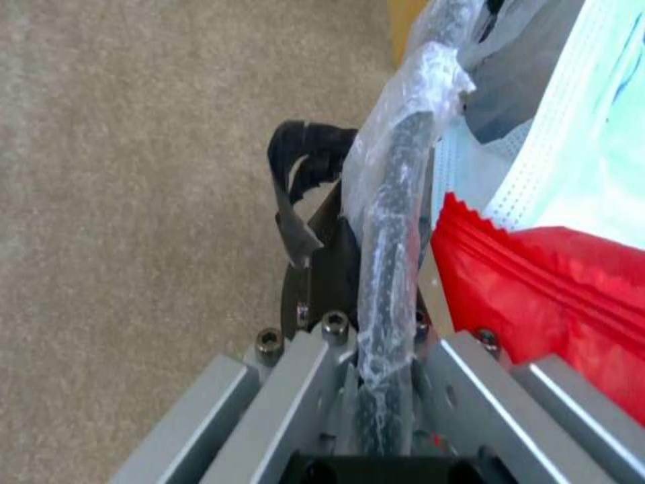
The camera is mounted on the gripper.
Roughly how far is the spot at pixel (x=116, y=308) from the spot at pixel (x=447, y=63) in the actual scene?
a) 23.5cm b) 38.1cm c) 14.5cm
b
What depth would a depth sensor at the camera report for the spot at pixel (x=346, y=81)?
a) 53.3cm b) 97.0cm
a
Is the spot at pixel (x=401, y=87) further back in the scene than the spot at pixel (x=116, y=308)?
a) No b) Yes
a
which of the spot at pixel (x=447, y=63) and the spot at pixel (x=59, y=351) does the camera see from farther away
a) the spot at pixel (x=447, y=63) b) the spot at pixel (x=59, y=351)
b
In this picture, how far from the camera is the spot at pixel (x=250, y=384)?
a) 8.5cm b) 4.7cm
a
What is the depth value of the spot at pixel (x=312, y=48)?
a) 106.2cm b) 52.9cm
b
